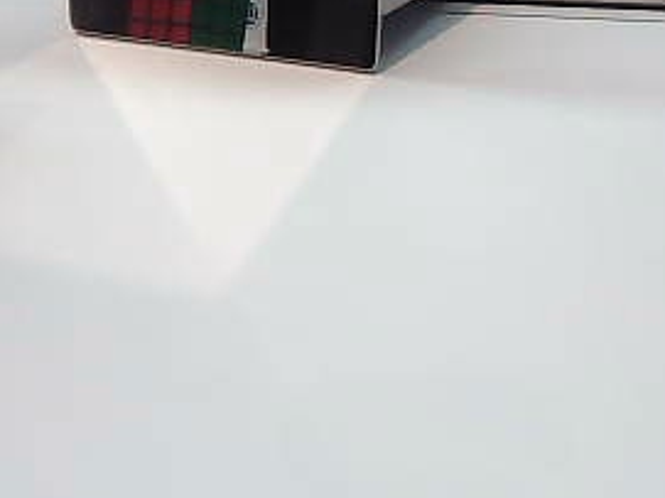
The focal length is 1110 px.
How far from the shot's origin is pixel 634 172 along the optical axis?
0.475m

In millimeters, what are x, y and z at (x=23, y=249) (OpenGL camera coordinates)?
(-121, 1, -467)

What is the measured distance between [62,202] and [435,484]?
0.234m

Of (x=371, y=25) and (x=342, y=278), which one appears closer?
(x=342, y=278)

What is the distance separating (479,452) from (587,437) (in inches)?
1.32

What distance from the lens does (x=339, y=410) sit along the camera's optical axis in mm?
366

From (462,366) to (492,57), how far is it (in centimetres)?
26.3

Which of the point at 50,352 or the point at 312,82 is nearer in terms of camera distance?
the point at 50,352

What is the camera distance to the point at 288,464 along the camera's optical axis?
34.8 cm

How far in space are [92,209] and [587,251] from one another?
0.208 meters

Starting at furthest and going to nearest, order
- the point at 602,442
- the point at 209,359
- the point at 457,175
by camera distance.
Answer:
the point at 457,175 > the point at 209,359 > the point at 602,442

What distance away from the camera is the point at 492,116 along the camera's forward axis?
533 mm

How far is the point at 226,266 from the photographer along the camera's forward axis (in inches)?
17.45

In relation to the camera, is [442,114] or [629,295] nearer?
[629,295]

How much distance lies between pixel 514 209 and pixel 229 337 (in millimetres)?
131

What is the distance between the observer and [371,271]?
1.413 ft

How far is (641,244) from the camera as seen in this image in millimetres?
428

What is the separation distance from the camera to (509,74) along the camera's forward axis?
0.573m

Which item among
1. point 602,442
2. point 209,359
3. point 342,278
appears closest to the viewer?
point 602,442

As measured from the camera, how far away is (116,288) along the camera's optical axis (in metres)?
0.437

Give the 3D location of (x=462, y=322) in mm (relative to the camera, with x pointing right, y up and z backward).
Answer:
(46, -26, -398)

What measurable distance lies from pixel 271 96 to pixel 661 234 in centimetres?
22.4

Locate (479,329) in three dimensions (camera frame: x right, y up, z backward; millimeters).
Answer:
(51, -29, -393)
